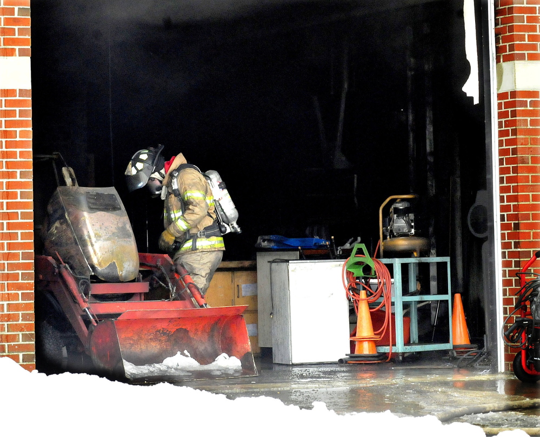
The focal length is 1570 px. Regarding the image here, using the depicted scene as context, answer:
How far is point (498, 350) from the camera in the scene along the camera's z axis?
52.3 ft

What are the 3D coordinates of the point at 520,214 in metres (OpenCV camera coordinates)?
(2.51, -0.04, 15.77)

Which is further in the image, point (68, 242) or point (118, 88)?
point (118, 88)

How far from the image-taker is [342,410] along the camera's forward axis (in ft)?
38.9

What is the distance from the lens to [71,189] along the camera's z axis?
641 inches

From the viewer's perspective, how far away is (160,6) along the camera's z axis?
24.8 meters

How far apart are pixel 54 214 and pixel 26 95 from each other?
2763 mm

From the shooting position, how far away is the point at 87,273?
1552 centimetres

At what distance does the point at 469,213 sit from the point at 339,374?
4.58 metres

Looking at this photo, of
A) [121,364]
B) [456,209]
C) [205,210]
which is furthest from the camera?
[456,209]

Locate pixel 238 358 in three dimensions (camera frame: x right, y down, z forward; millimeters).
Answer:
(-301, 1342, 15094)

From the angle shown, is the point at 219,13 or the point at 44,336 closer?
the point at 44,336

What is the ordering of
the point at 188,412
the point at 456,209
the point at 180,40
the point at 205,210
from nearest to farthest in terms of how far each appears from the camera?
the point at 188,412 < the point at 205,210 < the point at 456,209 < the point at 180,40

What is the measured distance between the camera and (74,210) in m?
15.9

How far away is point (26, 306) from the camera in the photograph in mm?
13398

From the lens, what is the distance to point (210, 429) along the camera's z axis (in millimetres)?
10000

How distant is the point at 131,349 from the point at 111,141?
14.2 meters

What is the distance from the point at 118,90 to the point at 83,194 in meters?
12.2

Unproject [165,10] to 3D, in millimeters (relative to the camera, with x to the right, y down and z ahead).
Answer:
(-1668, -3314, 24984)

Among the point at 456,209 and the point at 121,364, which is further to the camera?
the point at 456,209

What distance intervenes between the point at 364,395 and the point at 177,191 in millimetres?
4450

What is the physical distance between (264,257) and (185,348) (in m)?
5.02

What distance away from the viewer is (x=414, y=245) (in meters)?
18.6
